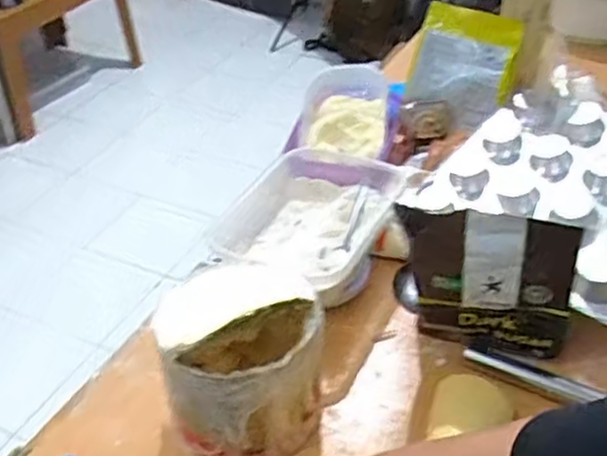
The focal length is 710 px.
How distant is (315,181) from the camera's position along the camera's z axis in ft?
3.074

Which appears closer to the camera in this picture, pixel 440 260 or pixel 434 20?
pixel 440 260

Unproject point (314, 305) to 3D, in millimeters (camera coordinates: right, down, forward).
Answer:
(10, 70, 650)

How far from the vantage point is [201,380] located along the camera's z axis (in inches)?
23.71

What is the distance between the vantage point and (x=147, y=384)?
29.62 inches

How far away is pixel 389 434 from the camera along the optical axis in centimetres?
71.4

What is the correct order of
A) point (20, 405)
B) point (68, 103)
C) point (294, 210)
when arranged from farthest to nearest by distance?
point (68, 103) → point (20, 405) → point (294, 210)

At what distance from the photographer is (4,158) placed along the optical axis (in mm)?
2267

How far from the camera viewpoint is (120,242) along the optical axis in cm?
206.4

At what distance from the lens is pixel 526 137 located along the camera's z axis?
3.071ft

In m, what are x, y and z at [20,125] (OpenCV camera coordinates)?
(-0.965, -0.349, 2.398)

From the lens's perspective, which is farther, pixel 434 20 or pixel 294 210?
pixel 434 20

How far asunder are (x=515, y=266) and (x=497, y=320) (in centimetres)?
8.7

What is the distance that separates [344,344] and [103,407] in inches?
10.47

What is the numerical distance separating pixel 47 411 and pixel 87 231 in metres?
0.717

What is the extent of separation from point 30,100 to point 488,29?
1.869 metres

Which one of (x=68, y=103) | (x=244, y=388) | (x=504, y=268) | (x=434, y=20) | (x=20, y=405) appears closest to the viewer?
(x=244, y=388)

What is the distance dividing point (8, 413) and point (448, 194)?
1.133m

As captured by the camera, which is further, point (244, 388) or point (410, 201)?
point (410, 201)

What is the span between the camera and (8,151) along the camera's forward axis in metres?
2.327

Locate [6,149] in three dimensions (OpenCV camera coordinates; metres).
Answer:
(-0.987, -0.261, 2.341)

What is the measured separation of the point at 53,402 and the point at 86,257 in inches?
23.12

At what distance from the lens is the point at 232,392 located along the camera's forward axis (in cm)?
61.2
